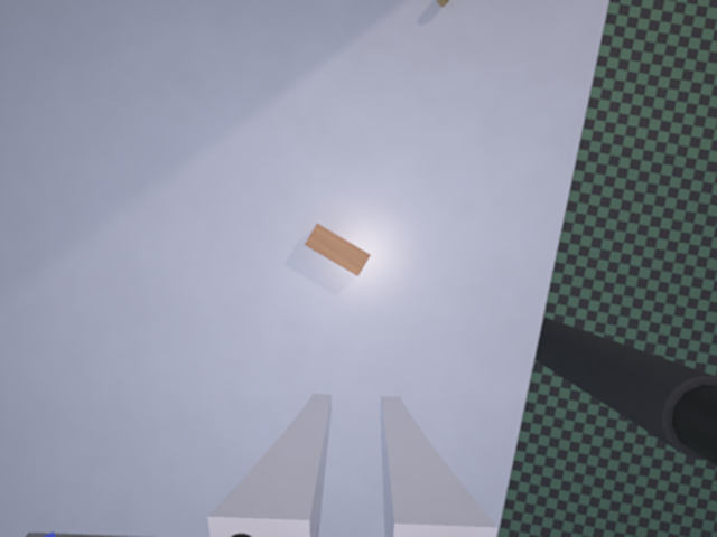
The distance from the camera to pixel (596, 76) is 119.1 cm.
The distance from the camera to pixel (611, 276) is 120.7 cm.
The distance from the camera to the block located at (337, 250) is 39.7 cm.
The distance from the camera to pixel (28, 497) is 43.7 cm.
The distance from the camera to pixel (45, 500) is 43.6 cm.
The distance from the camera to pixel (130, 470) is 43.0 cm.
